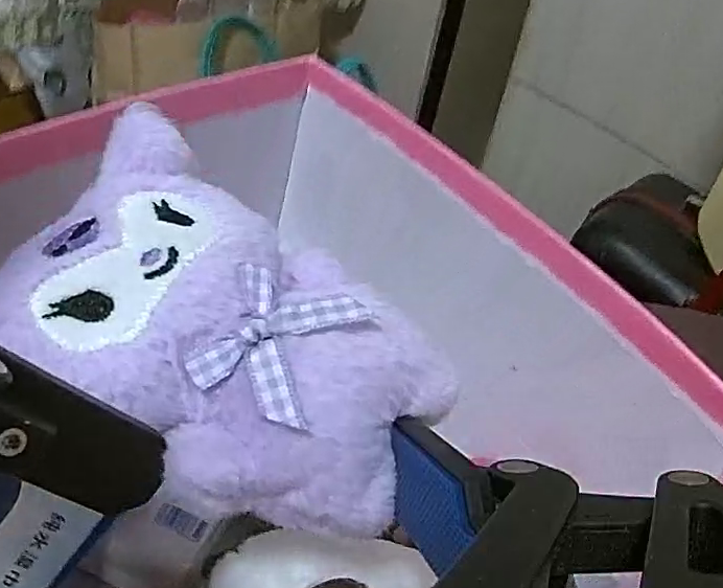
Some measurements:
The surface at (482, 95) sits 113 cm from the camera.
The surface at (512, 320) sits 25 cm from the camera.
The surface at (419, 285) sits 28 cm from the camera.
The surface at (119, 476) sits 12 cm from the camera.
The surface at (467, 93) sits 115 cm from the camera.
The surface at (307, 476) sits 14 cm from the camera.
